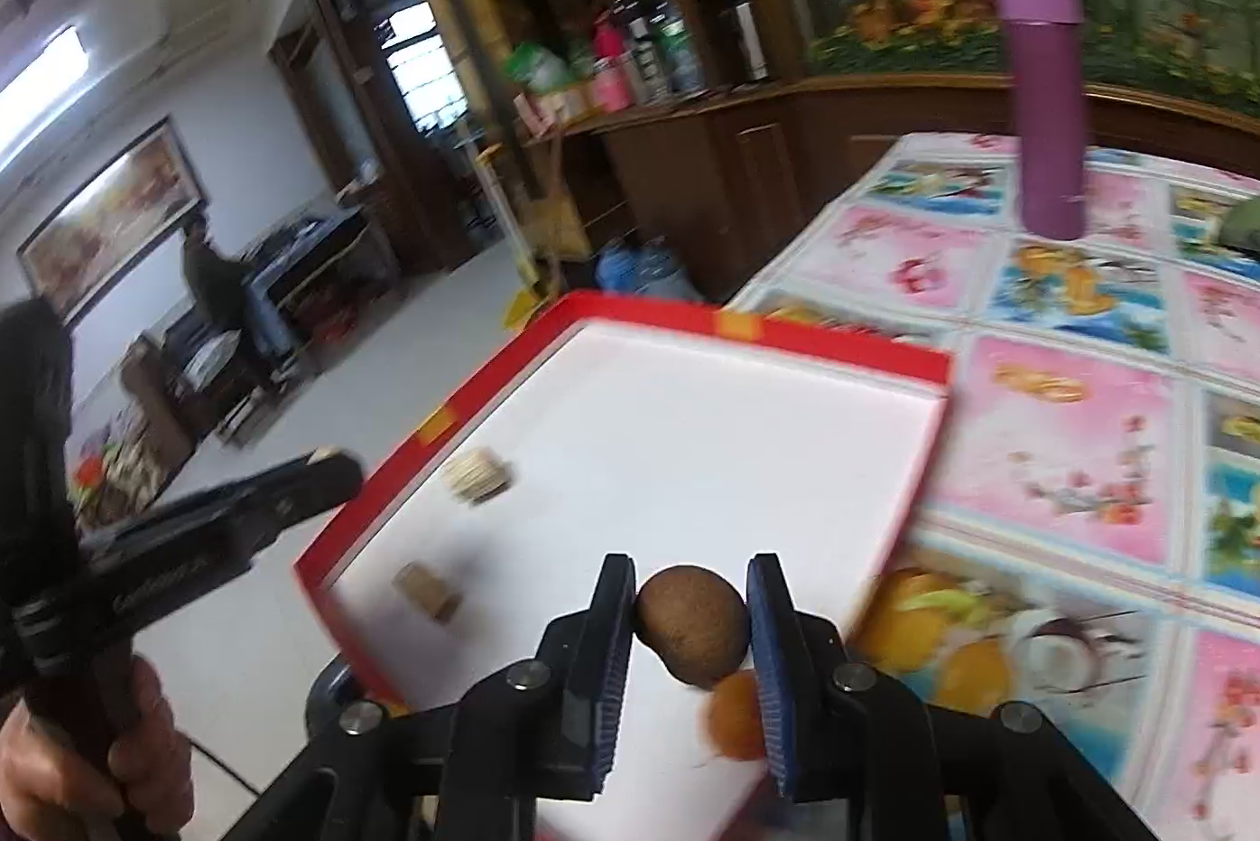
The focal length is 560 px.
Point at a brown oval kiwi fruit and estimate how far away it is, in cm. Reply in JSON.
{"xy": [690, 610], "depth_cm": 11.0}
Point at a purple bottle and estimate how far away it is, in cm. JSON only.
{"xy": [1046, 206], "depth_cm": 33.8}
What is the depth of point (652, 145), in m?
1.46
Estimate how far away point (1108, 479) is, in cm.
19.8
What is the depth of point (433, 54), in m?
3.92
